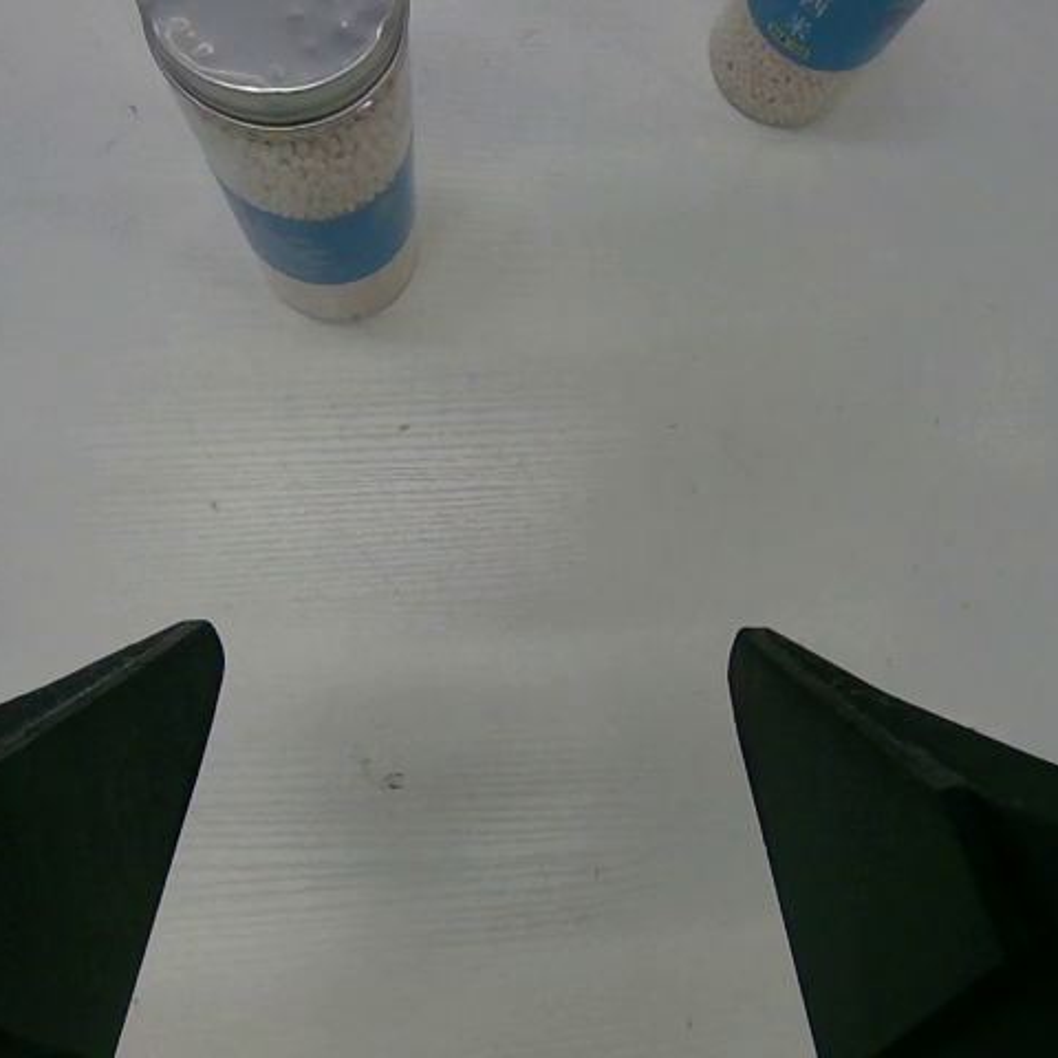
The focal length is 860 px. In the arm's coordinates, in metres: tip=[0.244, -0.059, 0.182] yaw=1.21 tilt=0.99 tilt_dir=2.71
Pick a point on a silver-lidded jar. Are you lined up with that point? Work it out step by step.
Silver-lidded jar: at (292, 89)
Where the gripper would land, going straight down: (438, 636)
Gap right in the image ≈ -0.038 m
Gap up in the image ≈ 0.113 m
Image right, in the arm's axes = (cos(yaw), sin(yaw)) = (cos(1.21), sin(1.21)) = (0.353, 0.936)
Image up, in the arm's axes = (-sin(yaw), cos(yaw)) = (-0.936, 0.353)
Move = gap right × image right + gap up × image up = -0.038 × (0.353, 0.936) + 0.113 × (-0.936, 0.353) = (-0.119, 0.004) m
Target = tip + move = (0.244, -0.059) + (-0.119, 0.004) = (0.125, -0.055) m
Length of the move = √((-0.119)² + 0.004²) = 0.119 m
Lined up (within 0.02 m)? 0.119 ≥ 0.02, so no
